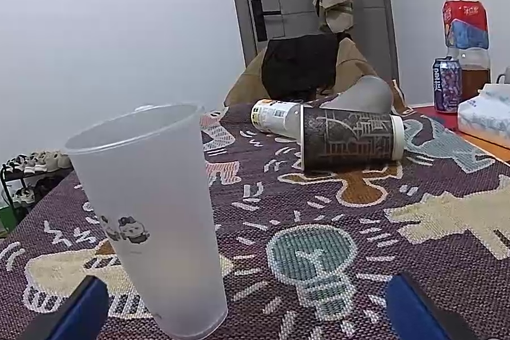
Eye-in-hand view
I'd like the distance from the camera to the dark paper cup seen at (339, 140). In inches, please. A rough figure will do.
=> 17 in.
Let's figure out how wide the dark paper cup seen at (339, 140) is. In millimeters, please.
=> 72 mm.
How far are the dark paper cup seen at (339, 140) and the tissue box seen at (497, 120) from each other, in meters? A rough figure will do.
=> 0.28 m.
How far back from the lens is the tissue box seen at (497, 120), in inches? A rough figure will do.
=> 17 in.
